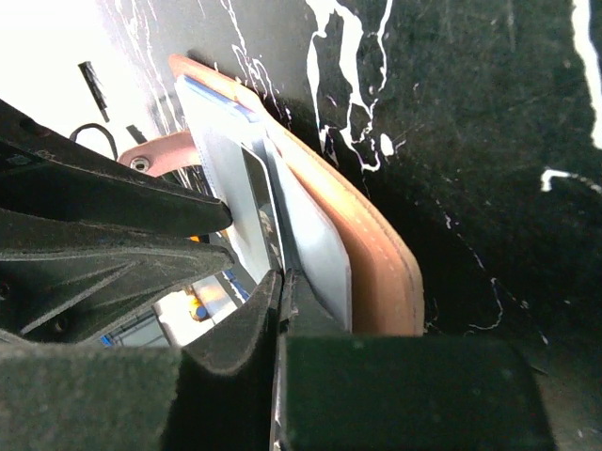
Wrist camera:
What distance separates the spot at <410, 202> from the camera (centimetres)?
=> 8.8cm
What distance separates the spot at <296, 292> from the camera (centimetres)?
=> 11.4cm
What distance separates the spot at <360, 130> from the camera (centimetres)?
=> 9.1cm
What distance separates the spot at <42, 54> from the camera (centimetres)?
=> 57.4cm
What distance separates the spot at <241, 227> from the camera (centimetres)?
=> 17.8cm
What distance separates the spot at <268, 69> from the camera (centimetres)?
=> 11.6cm
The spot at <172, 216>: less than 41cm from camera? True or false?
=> true
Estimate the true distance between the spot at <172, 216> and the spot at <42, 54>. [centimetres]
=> 56.1cm
